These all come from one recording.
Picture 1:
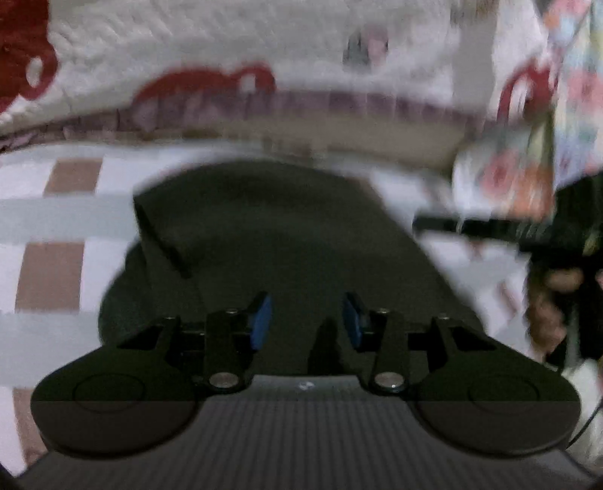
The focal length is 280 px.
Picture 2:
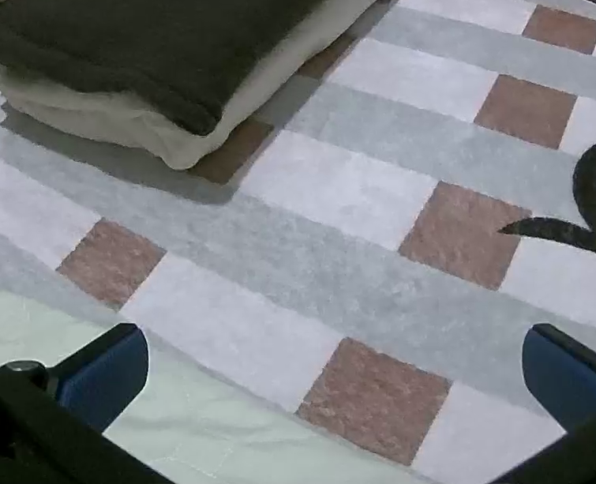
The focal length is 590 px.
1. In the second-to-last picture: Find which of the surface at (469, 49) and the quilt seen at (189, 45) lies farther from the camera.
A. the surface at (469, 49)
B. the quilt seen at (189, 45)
A.
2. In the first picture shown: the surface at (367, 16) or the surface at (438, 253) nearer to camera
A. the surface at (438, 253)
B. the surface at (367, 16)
B.
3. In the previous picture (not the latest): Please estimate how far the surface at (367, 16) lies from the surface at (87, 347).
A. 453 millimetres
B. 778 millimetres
A.
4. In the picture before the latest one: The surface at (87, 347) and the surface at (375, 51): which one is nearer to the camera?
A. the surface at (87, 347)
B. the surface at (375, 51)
A.
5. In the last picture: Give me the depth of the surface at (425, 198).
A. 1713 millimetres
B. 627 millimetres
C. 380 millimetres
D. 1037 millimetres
C.
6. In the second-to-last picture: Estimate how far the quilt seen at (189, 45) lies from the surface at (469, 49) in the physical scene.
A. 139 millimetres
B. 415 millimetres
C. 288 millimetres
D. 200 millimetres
B.
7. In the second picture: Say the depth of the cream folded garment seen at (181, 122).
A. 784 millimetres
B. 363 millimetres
B.
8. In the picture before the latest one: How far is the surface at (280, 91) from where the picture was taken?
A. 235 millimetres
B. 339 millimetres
B.
